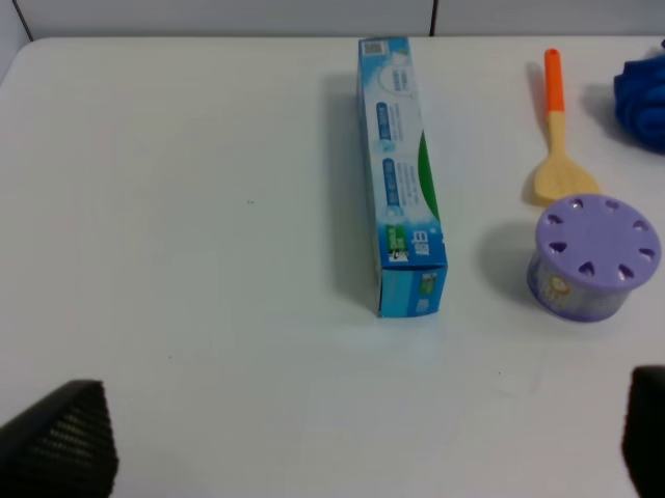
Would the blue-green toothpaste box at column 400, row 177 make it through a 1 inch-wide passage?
no
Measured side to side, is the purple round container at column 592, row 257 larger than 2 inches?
yes
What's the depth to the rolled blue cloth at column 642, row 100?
20.2 inches
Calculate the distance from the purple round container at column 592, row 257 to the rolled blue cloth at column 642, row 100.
7.4 inches
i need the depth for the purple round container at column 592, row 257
15.9 inches
